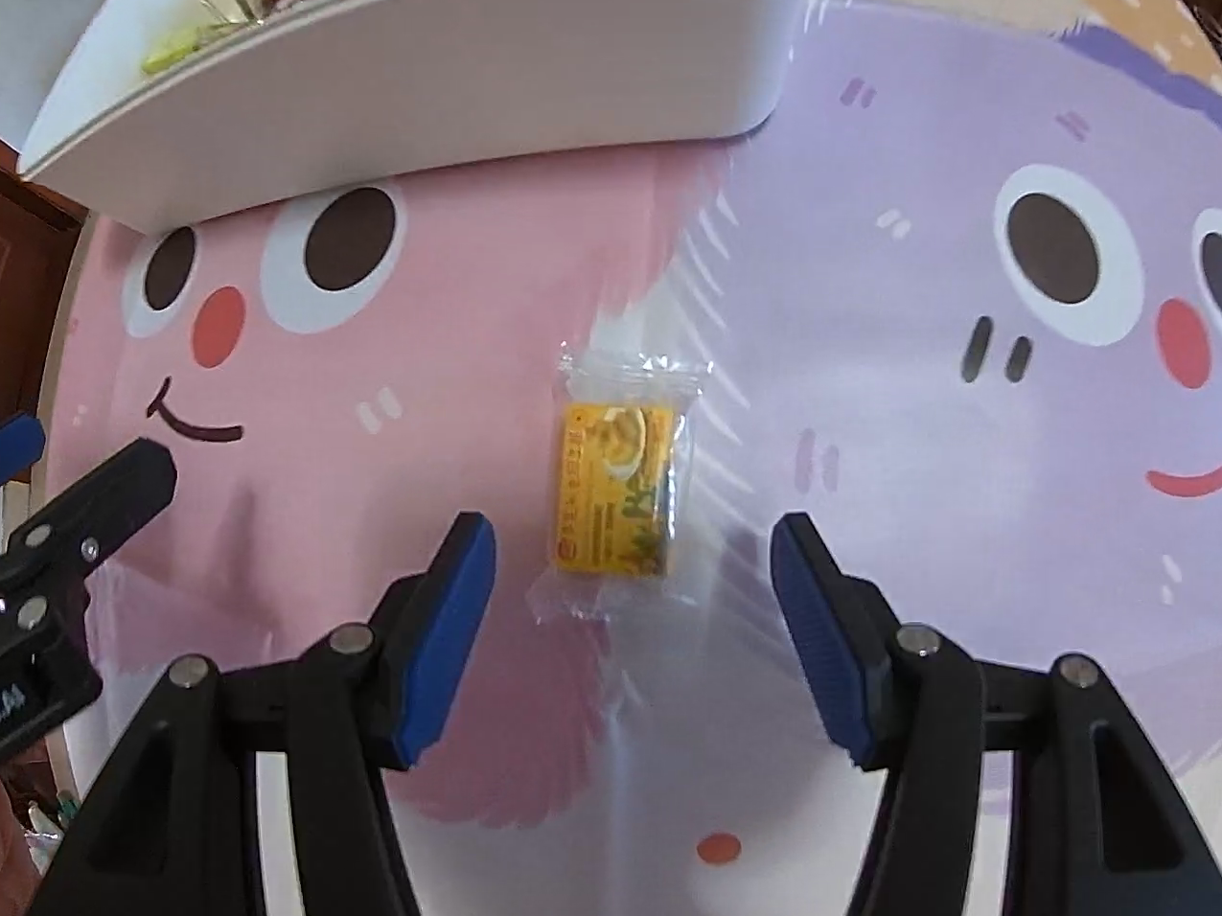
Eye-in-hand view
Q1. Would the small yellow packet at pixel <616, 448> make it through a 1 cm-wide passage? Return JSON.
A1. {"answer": false}

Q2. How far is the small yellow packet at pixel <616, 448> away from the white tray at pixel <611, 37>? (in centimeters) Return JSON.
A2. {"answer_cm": 9.8}

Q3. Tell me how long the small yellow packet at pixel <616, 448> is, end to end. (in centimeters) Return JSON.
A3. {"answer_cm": 4.0}

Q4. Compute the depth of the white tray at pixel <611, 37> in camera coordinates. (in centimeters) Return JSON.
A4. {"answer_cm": 12.4}

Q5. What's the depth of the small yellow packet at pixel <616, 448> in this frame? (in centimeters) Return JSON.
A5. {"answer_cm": 13.5}

